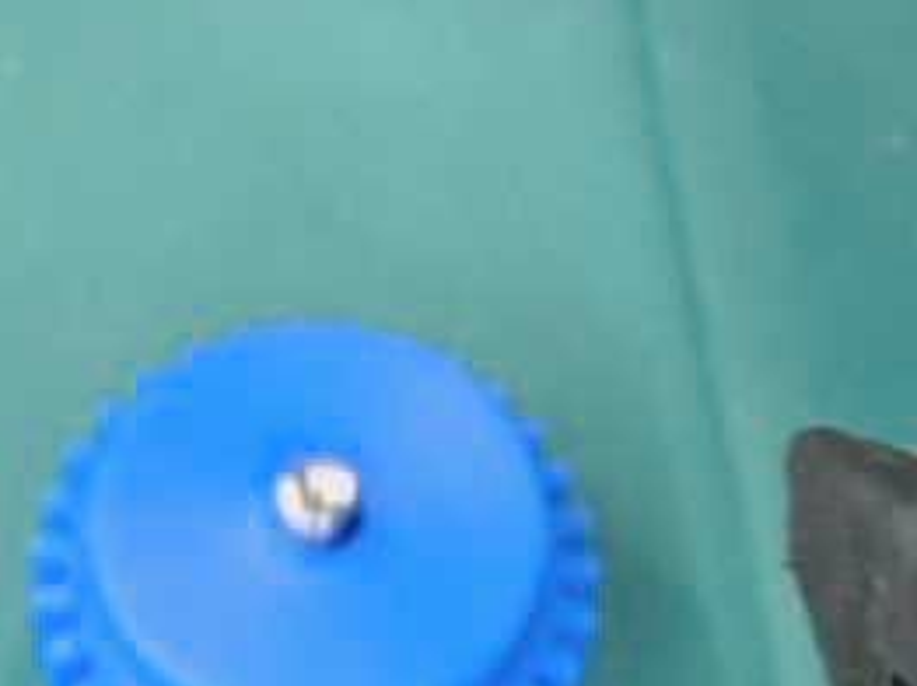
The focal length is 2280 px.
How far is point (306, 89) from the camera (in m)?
0.454
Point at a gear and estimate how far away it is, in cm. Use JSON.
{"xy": [316, 642], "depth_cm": 34.6}
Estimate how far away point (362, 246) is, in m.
0.434
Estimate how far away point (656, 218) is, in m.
0.443
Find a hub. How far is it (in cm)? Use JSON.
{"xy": [316, 498], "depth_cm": 35.4}
